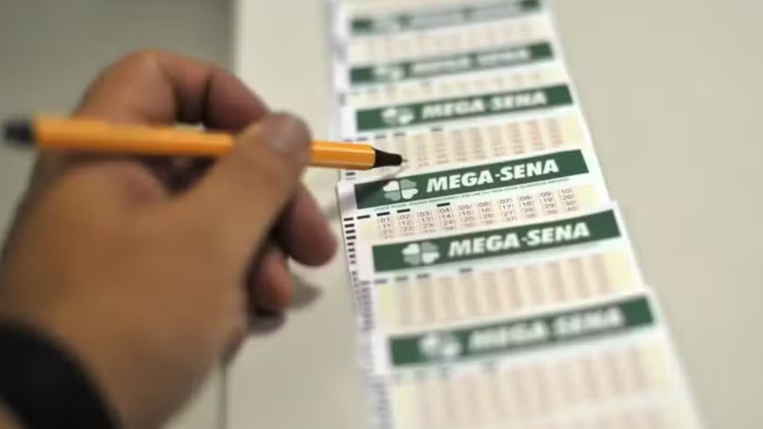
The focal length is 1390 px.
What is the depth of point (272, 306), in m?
0.388
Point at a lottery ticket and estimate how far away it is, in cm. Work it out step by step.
Pixel: (541, 373)
Edge pixels: (369, 382), (678, 367)
Apparent size = √((678 - 369)² + (382 - 367)²) = 309 px
Actual size ≈ 8.1 cm
Depth = focal length × actual size / apparent size = 1390 × 8.1 / 309 = 36.4 cm
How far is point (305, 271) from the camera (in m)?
0.401
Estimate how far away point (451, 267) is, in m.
0.389
